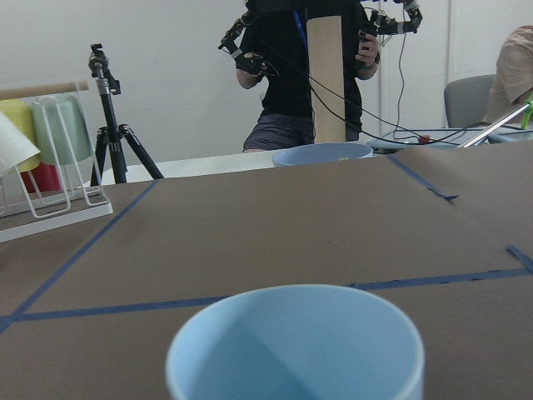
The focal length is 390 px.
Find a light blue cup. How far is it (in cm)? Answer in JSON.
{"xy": [310, 342], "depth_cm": 19.0}
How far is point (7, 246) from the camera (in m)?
0.455
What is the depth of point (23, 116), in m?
0.503
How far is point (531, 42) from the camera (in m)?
1.288
